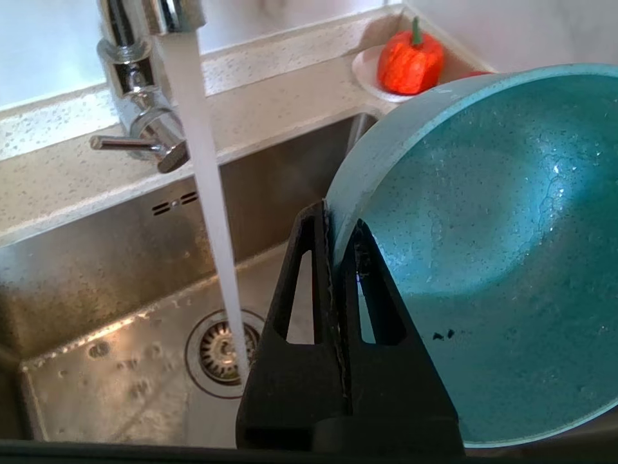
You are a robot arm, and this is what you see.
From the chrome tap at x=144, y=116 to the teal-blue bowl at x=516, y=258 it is 11.9 inches.
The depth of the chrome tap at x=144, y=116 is 13.7 inches.
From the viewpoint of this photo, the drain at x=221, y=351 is 21.4 inches away.
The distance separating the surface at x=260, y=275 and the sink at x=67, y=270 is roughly 10.2 inches.
